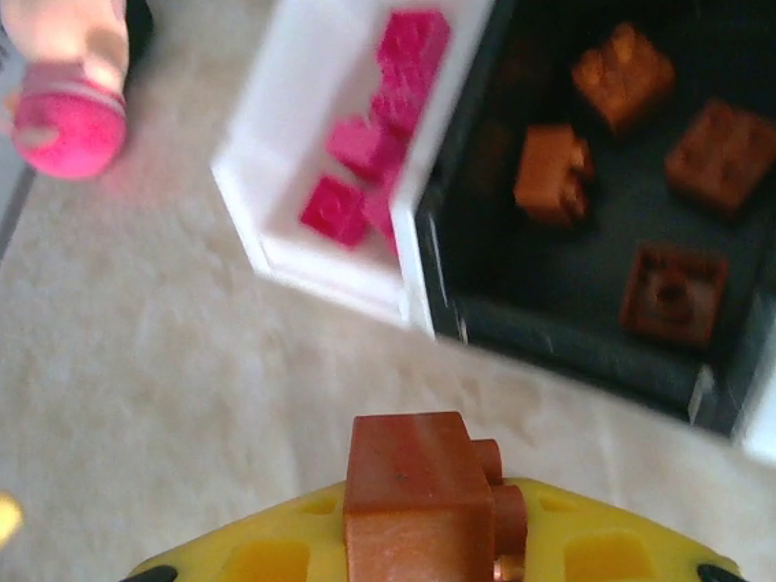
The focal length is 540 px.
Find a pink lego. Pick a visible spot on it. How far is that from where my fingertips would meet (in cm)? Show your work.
Where the fingertips would meet: at (422, 509), depth ≈ 9.3 cm
Pink lego: at (331, 213), depth ≈ 29.1 cm
Forward = object depth - fingertip depth = 29.1 - 9.3 = 19.8 cm
Right of the fingertips ≈ -4.8 cm
Down from the fingertips ≈ -8.5 cm
Straight-line distance = √(forward² + right² + down²) = √(19.8² + (-4.8)² + (-8.5)²) = 22.1 cm
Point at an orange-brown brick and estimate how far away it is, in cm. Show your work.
Location: (624, 78)
Edges: (601, 47), (652, 110)
Apparent size = √((652 - 601)² + (110 - 47)²) = 81 px
Physical size ≈ 3.6 cm
Distance = focal length · physical size / apparent size = 540 · 3.6 / 81 = 24.0 cm
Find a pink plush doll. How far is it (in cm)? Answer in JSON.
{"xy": [63, 17], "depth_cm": 39.7}
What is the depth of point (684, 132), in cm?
23.2
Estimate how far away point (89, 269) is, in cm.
43.4
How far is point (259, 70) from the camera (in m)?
0.259
